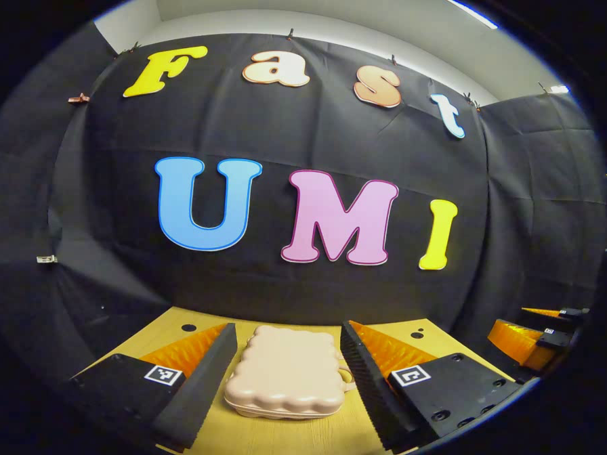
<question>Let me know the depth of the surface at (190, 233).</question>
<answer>Around 0.613 metres</answer>
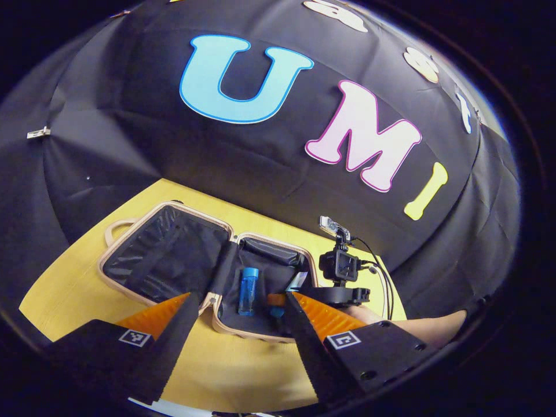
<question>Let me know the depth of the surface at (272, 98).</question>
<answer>Around 0.410 metres</answer>
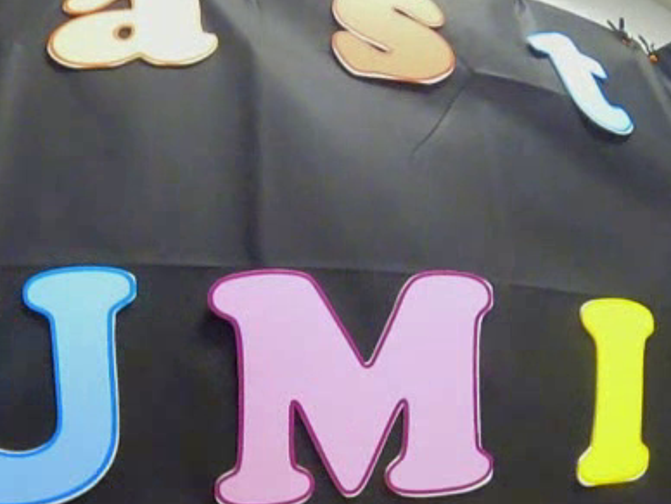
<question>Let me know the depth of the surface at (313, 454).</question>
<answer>Around 0.616 metres</answer>
